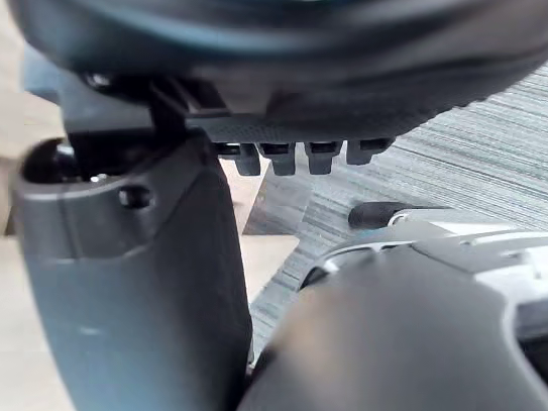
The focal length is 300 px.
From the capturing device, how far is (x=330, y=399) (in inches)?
2.41

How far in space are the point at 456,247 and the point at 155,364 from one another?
85mm

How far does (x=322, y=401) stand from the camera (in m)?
0.062

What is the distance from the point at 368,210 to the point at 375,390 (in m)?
0.550

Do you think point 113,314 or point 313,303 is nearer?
point 113,314

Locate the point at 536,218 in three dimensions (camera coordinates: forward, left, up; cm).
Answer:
(48.7, -44.0, -2.2)

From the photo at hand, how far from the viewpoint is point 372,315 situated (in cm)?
7.6

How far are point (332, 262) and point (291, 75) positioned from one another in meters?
0.110

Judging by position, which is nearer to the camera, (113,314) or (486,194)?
(113,314)

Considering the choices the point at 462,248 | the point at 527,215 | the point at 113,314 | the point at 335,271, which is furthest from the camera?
the point at 527,215

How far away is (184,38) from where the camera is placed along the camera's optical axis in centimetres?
4.2

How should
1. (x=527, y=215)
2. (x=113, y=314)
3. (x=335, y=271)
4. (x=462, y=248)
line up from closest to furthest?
(x=113, y=314), (x=462, y=248), (x=335, y=271), (x=527, y=215)

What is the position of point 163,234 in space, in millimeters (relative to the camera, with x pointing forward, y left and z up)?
(48, 17, -5)

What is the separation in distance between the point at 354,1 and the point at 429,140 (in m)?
0.597

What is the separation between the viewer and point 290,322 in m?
0.087

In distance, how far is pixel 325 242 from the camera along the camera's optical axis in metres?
0.620

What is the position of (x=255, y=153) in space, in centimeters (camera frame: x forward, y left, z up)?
(11.8, 0.7, 2.0)

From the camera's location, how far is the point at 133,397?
5.4 centimetres

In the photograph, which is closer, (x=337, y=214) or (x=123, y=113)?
(x=123, y=113)

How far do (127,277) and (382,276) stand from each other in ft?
0.199

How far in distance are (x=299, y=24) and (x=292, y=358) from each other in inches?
2.65

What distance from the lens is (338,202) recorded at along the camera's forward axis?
615 mm

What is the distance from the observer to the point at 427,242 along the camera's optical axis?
103mm
